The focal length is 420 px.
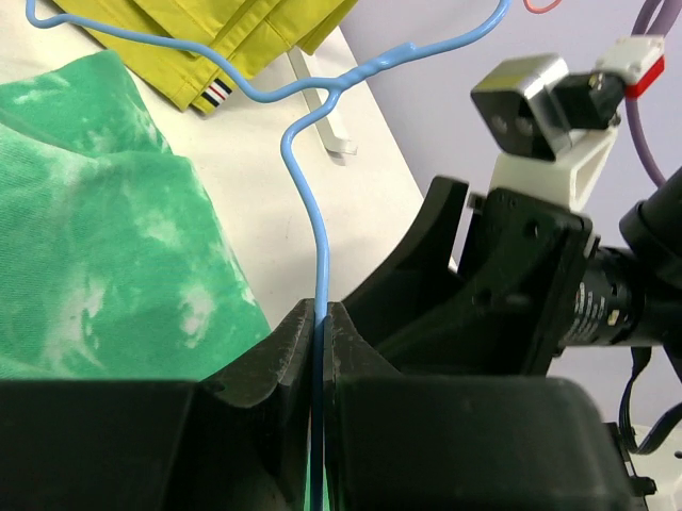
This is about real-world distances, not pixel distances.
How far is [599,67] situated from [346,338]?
6.55 inches

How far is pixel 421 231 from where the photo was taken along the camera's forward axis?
22.1 centimetres

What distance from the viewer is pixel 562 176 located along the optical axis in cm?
18.8

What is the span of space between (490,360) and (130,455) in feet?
0.593

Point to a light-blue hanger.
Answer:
[320, 229]

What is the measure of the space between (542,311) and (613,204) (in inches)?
22.23

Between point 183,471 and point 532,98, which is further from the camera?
point 532,98

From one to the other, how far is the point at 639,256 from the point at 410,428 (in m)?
0.238

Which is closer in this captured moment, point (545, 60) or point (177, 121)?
point (545, 60)

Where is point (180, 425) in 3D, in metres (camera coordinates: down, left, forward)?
(0.013, 0.012, 0.032)

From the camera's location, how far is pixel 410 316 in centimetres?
23.2

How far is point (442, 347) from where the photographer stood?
177mm

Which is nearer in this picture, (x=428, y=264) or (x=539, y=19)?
(x=428, y=264)

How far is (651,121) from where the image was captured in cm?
58.0

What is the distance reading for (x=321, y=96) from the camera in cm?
49.3

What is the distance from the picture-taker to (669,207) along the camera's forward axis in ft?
0.650

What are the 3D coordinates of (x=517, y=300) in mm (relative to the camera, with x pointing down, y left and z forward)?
(16, -74, 171)

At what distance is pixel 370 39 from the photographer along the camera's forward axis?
0.758 meters
